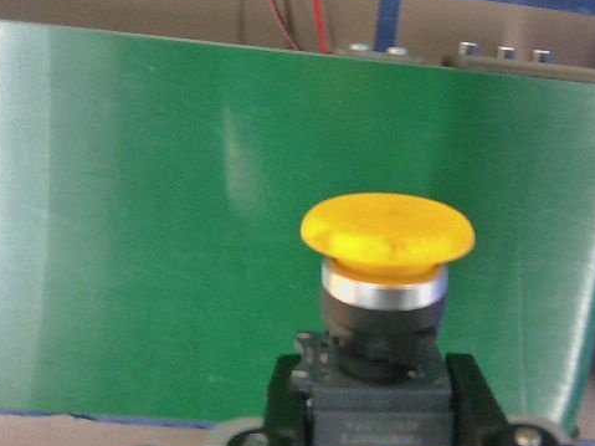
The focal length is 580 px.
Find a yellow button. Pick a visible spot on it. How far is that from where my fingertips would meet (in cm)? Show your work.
Where the fingertips would meet: at (374, 388), depth ≈ 16.0 cm
Yellow button: at (394, 236), depth ≈ 13.6 cm
Ahead = object depth - fingertip depth = 13.6 - 16.0 = -2.4 cm
Right of the fingertips ≈ 0.3 cm
Down from the fingertips ≈ -4.4 cm
Straight-line distance = √(ahead² + right² + down²) = √((-2.4)² + 0.3² + (-4.4)²) = 5.0 cm
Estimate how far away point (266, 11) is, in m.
0.269
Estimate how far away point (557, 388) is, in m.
0.238
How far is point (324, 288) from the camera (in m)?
0.144
